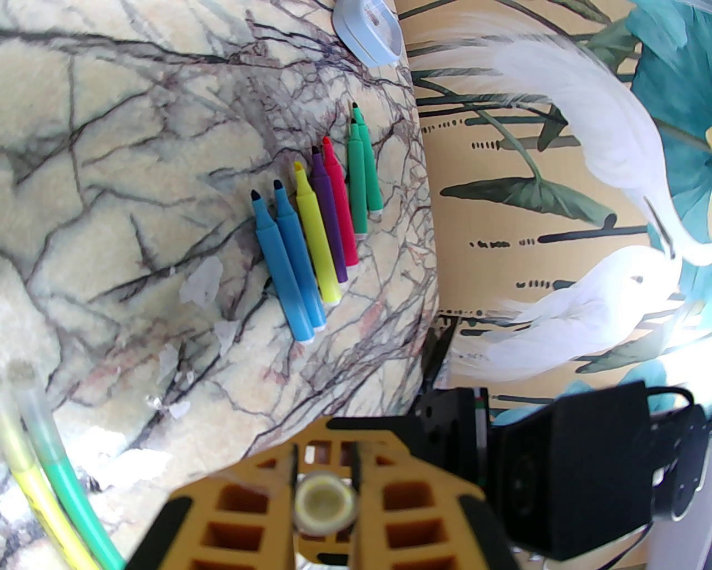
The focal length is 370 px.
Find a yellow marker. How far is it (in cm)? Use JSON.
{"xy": [307, 202], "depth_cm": 27.6}
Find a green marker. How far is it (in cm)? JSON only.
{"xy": [354, 147], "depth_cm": 34.9}
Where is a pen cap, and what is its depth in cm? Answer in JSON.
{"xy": [30, 398], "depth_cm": 10.7}
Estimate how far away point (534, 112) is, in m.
0.532
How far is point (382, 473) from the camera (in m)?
0.070
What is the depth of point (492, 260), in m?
0.670
